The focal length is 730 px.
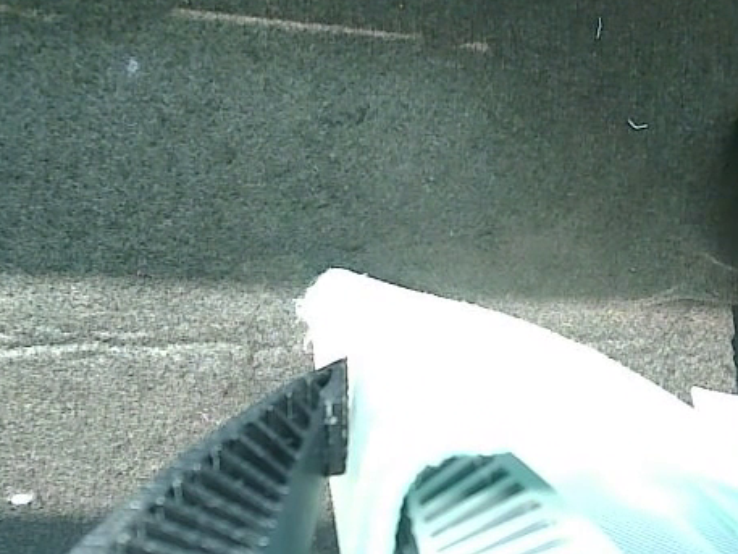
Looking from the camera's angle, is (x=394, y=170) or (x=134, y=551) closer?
(x=134, y=551)

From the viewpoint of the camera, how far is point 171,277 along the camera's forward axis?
0.229 meters

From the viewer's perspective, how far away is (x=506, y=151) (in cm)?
22.9

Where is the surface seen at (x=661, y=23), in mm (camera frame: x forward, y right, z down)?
(224, 91, -79)

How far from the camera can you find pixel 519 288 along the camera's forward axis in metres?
0.238

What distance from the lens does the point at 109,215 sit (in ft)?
0.736

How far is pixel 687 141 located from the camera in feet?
0.760

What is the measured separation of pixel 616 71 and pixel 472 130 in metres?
0.049

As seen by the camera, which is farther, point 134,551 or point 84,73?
point 84,73

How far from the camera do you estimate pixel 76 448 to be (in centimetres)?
23.8

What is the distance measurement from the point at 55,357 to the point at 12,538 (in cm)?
6.2

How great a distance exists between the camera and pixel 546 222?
0.234m

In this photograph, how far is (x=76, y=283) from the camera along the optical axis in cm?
22.7

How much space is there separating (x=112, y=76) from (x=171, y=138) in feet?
0.077

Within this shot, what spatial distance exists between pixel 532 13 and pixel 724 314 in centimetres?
11.9

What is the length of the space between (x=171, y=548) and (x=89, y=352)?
0.513 ft

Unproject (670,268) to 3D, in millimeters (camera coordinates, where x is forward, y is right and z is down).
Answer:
(240, 100, -3)

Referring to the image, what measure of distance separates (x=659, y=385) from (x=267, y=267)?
13.8 cm

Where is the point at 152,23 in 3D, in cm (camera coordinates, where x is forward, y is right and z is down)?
(21.5, -6.2, -7.3)

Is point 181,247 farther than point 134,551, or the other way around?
point 181,247

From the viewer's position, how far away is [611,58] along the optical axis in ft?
0.738
